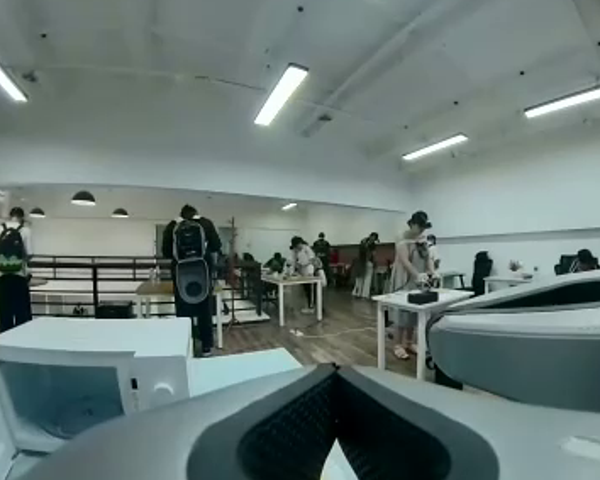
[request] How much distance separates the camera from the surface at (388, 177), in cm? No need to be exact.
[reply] 539 centimeters
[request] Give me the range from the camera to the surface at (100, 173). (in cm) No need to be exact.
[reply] 326 centimeters
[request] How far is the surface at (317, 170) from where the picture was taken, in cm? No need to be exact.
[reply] 470 centimeters
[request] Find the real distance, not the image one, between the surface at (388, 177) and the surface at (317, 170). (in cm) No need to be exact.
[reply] 179 centimeters
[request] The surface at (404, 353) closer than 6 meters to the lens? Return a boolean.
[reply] True
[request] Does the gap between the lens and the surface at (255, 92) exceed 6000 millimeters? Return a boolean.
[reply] False
